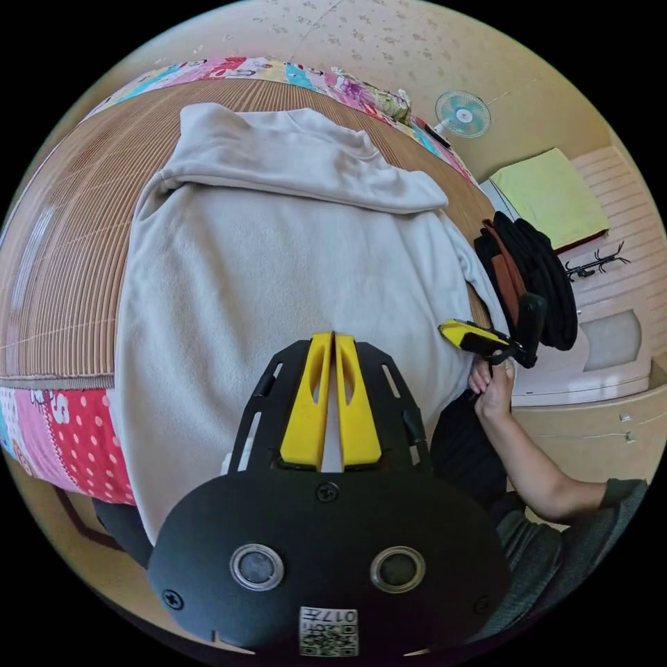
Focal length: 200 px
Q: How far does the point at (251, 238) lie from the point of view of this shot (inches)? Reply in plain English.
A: From the lens, the point at (251, 238) is about 6 inches away.
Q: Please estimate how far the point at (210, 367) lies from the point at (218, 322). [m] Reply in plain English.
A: Taking depth into account, the point at (210, 367) and the point at (218, 322) are 0.03 metres apart.
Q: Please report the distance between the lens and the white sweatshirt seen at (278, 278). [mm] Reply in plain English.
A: Seen from the camera, the white sweatshirt seen at (278, 278) lies at a depth of 153 millimetres.
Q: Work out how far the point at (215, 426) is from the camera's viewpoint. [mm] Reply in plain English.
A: The camera sees the point at (215, 426) at a depth of 110 millimetres.
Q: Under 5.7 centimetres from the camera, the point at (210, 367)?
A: No.
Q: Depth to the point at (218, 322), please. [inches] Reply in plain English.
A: The camera is separated from the point at (218, 322) by 5 inches.
